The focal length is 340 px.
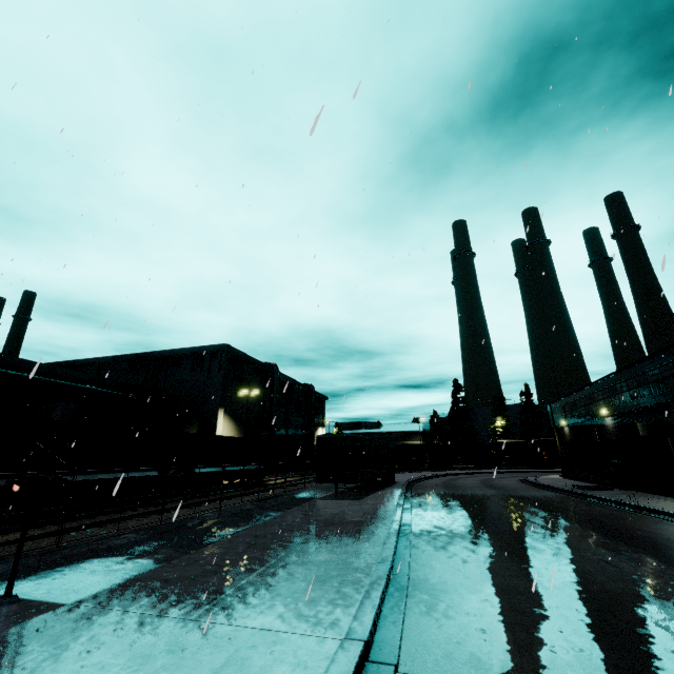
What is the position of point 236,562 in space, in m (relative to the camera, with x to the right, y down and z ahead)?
(-2.44, 5.49, 8.19)

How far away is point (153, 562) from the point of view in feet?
31.3

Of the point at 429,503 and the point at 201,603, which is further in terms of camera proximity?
the point at 429,503

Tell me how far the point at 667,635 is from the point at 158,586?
8850mm

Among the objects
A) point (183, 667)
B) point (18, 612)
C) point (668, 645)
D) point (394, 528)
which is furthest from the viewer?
point (394, 528)

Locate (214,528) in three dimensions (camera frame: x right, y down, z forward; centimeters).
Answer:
(-493, 768, 1354)

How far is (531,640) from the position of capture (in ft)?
16.8

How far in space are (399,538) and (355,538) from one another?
1773mm

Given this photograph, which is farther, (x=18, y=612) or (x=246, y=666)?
(x=18, y=612)

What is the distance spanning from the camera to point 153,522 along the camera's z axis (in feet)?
44.2

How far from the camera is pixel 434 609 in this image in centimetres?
623

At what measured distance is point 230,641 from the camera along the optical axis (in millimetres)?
4695

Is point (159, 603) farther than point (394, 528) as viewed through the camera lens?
No

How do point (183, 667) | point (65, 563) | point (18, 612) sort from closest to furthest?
point (183, 667) → point (18, 612) → point (65, 563)

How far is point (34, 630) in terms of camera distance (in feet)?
16.6

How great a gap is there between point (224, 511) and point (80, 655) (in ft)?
45.3

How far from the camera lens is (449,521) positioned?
47.3 feet

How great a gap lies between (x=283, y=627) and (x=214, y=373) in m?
39.3

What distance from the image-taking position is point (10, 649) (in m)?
4.57

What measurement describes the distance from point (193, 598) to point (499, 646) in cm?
516

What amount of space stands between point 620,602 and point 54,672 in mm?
9167

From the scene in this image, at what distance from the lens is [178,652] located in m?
4.45

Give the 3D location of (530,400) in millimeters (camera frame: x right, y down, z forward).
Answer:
(41180, 13577, 71812)
